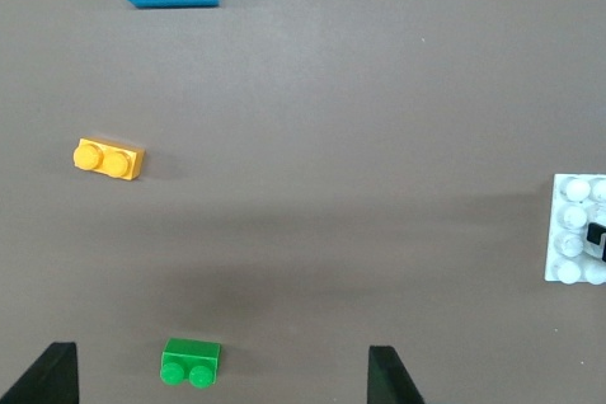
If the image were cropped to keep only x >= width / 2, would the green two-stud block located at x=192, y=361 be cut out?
Yes.

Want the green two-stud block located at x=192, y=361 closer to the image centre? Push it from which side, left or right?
Left.

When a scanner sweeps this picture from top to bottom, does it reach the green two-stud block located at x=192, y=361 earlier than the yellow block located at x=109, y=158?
No.

